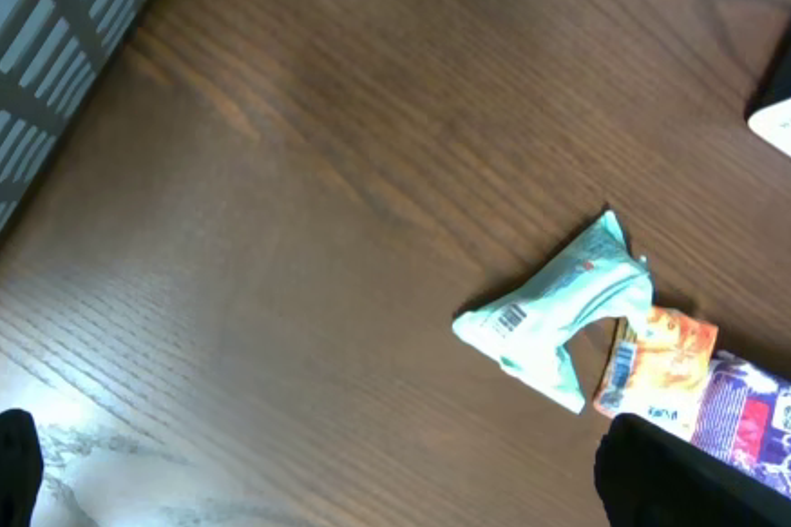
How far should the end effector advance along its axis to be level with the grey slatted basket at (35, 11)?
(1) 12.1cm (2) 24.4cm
1
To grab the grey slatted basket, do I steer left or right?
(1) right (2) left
2
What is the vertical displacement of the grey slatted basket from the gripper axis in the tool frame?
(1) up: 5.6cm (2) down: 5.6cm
1
